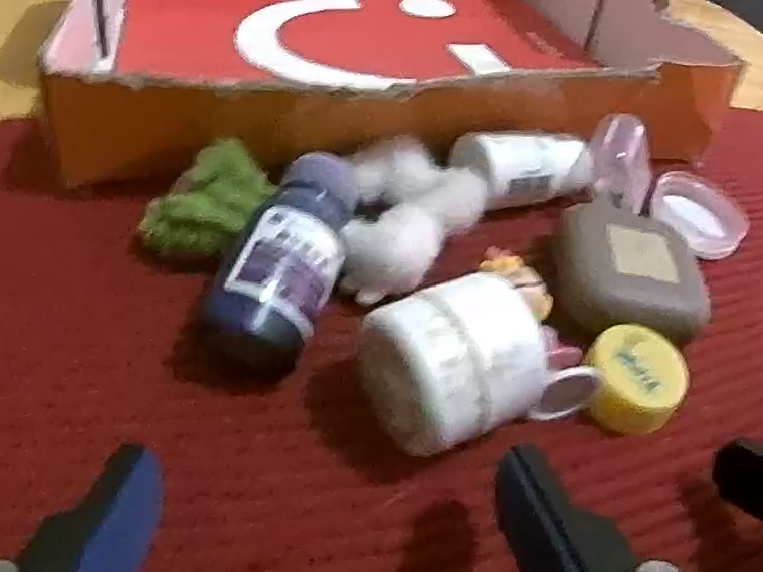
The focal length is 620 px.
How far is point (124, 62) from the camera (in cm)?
26.5
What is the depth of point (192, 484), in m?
0.130
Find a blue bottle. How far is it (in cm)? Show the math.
Position in the image: (281, 262)
Edge pixels: (239, 238), (334, 285)
Span in the image = √((334 - 239)² + (285 - 238)²) = 106 px
Physical span ≈ 2.6 cm
Distance = focal length × physical span / span in the image = 620 × 2.6 / 106 = 15.2 cm
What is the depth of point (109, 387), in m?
0.146
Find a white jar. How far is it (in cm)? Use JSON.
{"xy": [452, 363], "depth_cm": 12.0}
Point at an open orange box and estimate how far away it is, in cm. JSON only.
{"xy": [387, 117], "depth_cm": 18.8}
